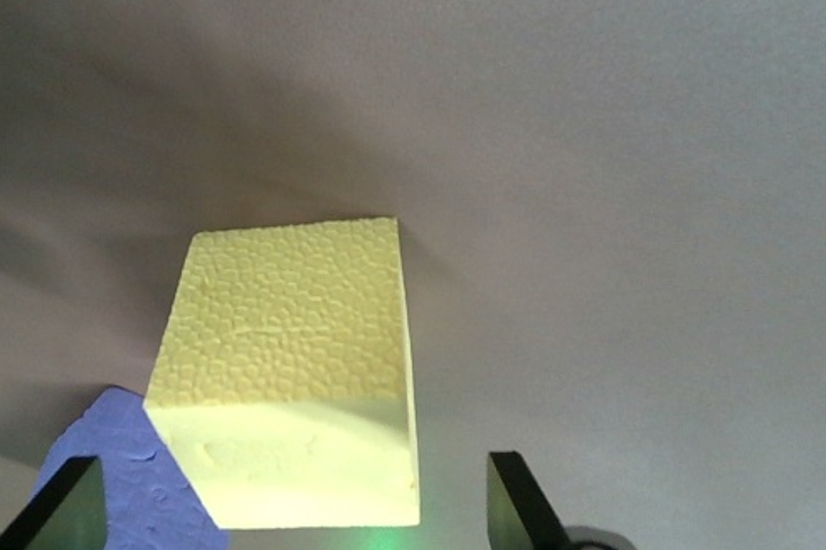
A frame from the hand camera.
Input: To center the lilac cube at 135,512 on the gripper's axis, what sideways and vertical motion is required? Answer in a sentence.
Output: To line the gripper up with the lilac cube at 135,512 in its own frame, it should move 5.7 cm left and 4.1 cm down.
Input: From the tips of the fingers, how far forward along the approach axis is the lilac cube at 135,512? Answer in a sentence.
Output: The axial distance from the jaws to the lilac cube at 135,512 is 4.7 cm.
